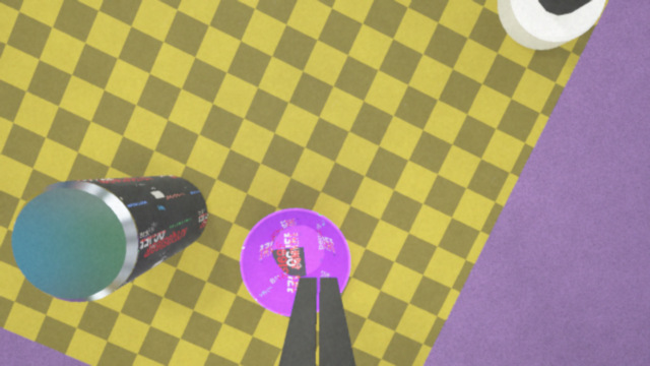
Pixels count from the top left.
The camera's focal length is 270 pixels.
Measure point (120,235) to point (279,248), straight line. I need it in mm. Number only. 138
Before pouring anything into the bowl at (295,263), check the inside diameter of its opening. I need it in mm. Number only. 92
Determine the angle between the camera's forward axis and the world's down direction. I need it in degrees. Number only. 4
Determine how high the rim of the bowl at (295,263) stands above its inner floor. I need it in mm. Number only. 35
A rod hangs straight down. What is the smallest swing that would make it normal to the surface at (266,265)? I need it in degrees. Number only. 58
